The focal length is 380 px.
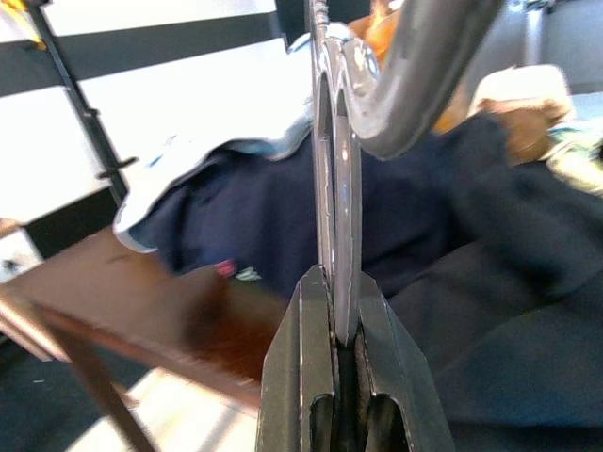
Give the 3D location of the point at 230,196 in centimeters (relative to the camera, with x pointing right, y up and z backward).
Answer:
(-6.6, 2.3, -35.2)

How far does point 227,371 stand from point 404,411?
29.9 centimetres

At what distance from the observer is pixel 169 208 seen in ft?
1.274

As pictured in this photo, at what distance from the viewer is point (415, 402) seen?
6.3 cm

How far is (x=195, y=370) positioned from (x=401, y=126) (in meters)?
0.349

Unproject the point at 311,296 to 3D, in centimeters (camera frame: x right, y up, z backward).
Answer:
(0.2, -1.6, -8.4)

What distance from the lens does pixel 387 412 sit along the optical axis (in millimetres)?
64

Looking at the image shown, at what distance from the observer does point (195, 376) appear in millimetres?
350

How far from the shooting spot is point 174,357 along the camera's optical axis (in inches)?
14.28

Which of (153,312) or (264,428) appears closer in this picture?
(264,428)

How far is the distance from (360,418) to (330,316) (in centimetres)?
1.9

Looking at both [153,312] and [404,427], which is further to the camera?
[153,312]

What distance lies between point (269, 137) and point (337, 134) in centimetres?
29.6

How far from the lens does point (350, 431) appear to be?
0.068 m

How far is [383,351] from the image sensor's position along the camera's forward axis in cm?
7.0

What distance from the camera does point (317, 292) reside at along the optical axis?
3.36 inches

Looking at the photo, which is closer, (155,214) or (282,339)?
(282,339)

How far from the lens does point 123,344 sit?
411mm

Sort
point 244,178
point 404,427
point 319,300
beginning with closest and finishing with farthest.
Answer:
point 404,427, point 319,300, point 244,178

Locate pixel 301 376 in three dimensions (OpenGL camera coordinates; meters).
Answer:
(0.000, -0.027, -0.066)

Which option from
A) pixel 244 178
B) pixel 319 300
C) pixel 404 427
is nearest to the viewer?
pixel 404 427

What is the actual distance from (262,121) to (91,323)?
316 mm
